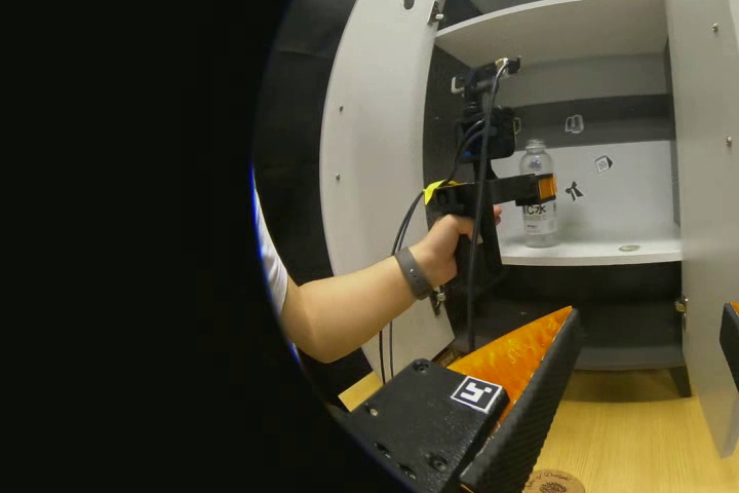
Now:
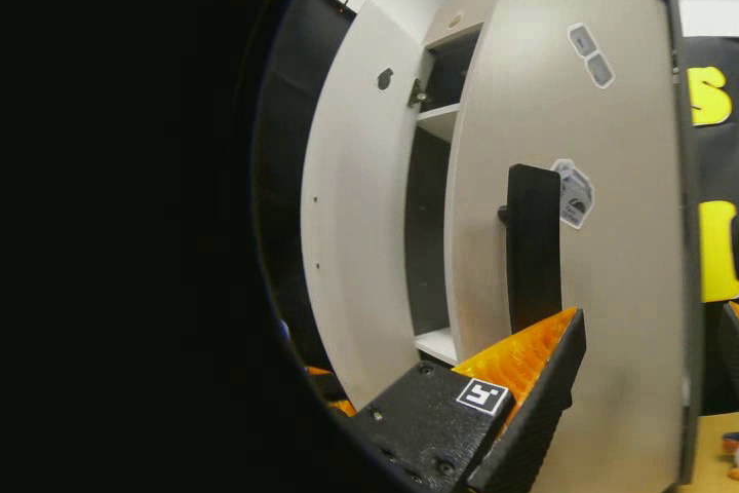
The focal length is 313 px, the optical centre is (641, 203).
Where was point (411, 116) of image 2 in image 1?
[430, 33]
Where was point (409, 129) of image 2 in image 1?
[428, 45]
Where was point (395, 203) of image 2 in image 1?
[416, 111]
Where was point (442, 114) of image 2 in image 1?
[465, 30]
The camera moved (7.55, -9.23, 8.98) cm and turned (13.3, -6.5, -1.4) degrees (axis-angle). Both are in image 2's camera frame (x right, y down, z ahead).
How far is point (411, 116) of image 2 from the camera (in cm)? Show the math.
In image 1: (430, 33)
Lens distortion: too large to triangulate
Depth ≈ 42.5 cm
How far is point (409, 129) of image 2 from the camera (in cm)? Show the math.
In image 1: (428, 45)
Lens distortion: too large to triangulate
Depth ≈ 42.6 cm
